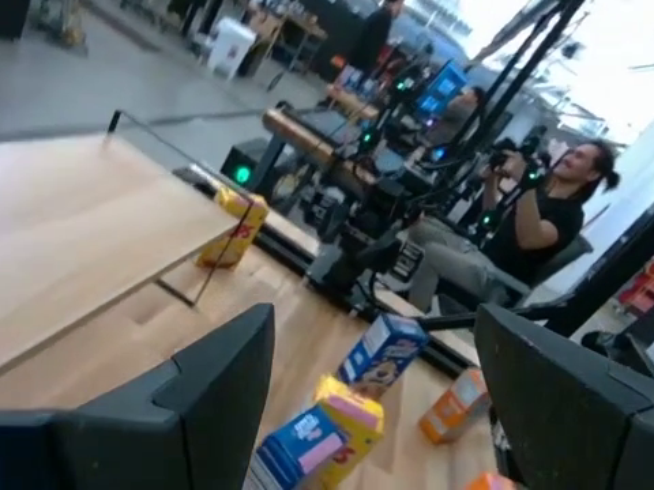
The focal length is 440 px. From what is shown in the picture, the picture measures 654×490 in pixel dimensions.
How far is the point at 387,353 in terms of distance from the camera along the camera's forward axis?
612mm

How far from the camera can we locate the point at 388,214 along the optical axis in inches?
25.25

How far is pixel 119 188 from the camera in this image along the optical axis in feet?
1.538

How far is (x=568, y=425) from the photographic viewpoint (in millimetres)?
68

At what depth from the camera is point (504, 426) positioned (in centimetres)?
9.0

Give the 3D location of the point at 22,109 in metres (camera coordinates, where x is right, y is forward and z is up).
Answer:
(-1.677, 2.466, 0.747)

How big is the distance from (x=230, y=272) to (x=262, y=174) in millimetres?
1436

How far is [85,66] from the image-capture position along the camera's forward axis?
3.493 meters

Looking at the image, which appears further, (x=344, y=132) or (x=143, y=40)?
(x=143, y=40)

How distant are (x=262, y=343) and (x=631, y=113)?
5621 millimetres

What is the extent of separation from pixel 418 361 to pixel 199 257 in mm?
436

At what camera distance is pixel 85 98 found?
3.019 metres

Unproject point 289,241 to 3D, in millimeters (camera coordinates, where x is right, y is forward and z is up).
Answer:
(-74, 890, 7)

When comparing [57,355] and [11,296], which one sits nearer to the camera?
[11,296]

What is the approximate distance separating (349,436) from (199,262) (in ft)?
1.265

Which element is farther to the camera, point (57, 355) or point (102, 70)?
point (102, 70)

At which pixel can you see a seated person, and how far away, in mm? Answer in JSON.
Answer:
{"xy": [542, 204], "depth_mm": 2083}

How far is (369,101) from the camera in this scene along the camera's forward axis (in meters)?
2.328
